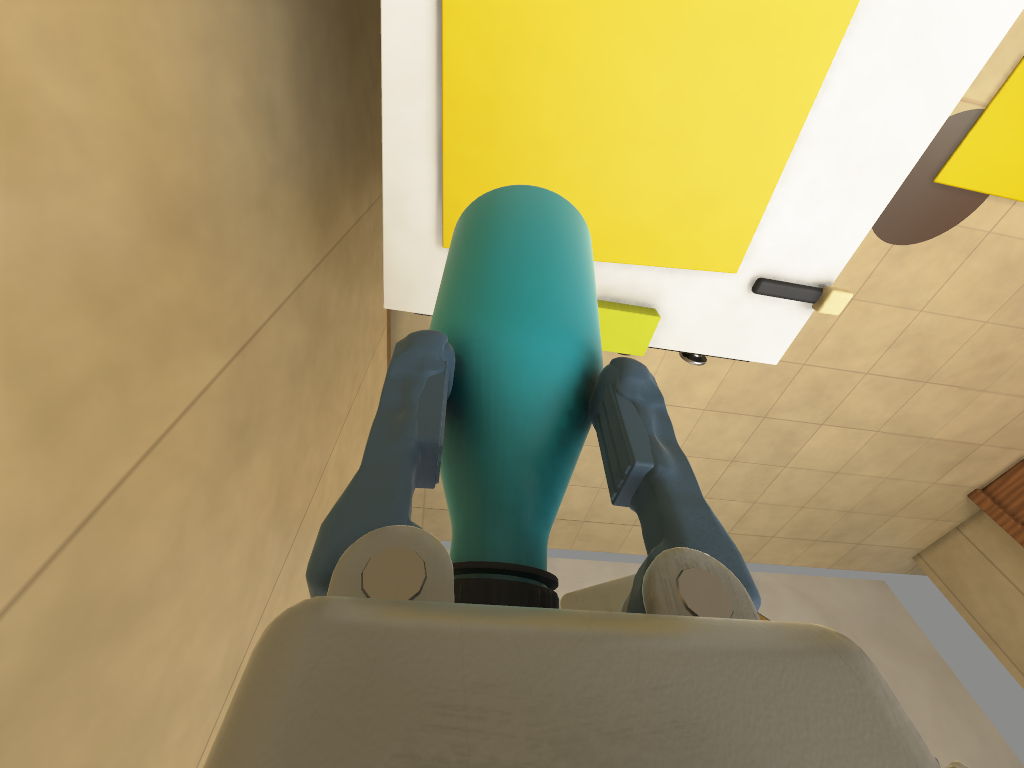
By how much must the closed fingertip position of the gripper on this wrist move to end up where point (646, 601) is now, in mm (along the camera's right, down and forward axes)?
(19, 38, -55)

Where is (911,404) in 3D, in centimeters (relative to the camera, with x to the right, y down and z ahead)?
(181.2, 9.3, 186.2)

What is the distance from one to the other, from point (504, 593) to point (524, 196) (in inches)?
5.38

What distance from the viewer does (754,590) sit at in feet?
0.238

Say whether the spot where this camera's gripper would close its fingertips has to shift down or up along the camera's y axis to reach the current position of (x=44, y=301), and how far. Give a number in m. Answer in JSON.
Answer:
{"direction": "up", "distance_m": 0.052}

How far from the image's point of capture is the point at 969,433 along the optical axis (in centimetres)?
199.1

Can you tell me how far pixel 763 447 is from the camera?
6.586ft

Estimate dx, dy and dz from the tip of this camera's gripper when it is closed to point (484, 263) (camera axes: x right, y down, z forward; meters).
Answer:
(-0.013, -0.038, 0.014)

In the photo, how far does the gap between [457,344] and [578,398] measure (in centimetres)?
3.9

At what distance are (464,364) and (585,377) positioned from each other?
1.43 inches

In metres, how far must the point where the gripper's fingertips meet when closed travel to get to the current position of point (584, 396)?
0.019

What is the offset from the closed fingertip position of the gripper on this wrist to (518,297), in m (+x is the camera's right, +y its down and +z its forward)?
(-0.002, -0.024, 0.001)

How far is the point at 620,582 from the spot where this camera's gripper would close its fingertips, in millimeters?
315

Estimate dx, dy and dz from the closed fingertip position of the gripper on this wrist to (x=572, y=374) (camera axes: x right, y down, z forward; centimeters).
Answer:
(1.4, -0.1, -0.3)

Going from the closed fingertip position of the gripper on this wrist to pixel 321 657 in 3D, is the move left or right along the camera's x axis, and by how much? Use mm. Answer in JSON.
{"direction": "left", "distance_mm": 22}

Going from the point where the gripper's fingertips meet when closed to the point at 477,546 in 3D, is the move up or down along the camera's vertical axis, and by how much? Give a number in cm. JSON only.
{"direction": "down", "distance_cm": 4.1}

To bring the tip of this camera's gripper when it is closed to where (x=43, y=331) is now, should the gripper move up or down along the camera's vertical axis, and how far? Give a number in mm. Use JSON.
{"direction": "up", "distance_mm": 33}

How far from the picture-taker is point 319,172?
69.3 cm

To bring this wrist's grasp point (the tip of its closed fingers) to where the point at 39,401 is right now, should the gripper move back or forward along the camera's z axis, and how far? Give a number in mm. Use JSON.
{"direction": "forward", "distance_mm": 150}

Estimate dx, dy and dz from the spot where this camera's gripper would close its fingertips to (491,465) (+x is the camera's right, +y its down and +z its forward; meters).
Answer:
(-0.009, 0.023, -0.016)
